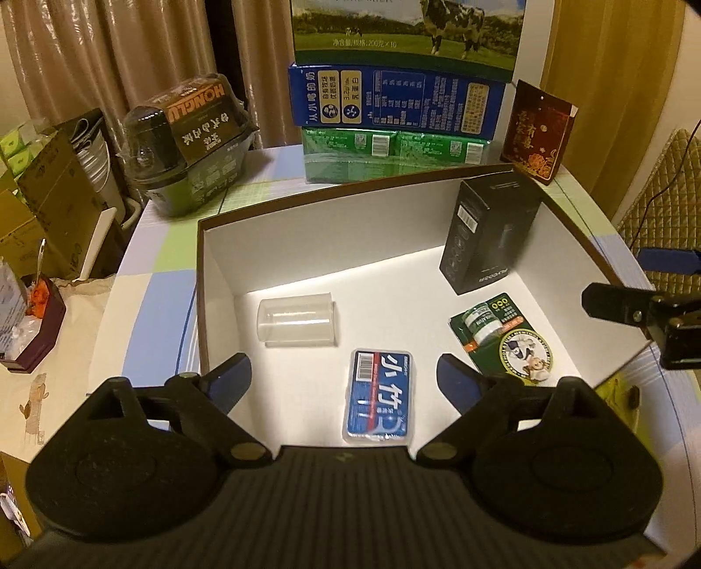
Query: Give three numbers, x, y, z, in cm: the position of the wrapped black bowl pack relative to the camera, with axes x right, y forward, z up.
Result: -20.5, 36.5, 18.1
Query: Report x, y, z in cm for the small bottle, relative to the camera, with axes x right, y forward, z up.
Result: 13.3, 29.9, -4.4
